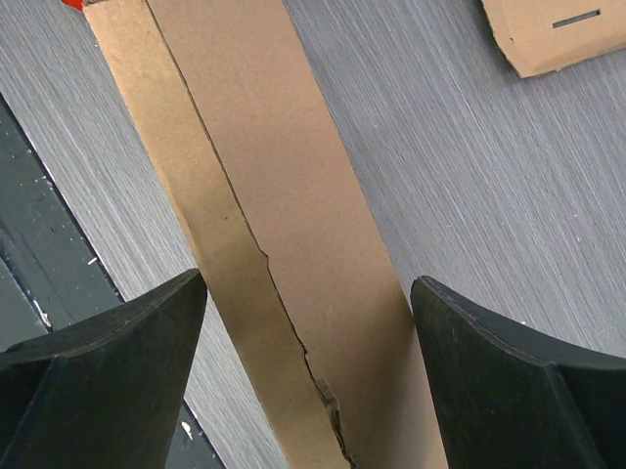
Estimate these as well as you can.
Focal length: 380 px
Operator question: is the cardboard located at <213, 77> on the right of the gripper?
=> no
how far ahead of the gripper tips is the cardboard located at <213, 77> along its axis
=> Looks like 2.7 cm.
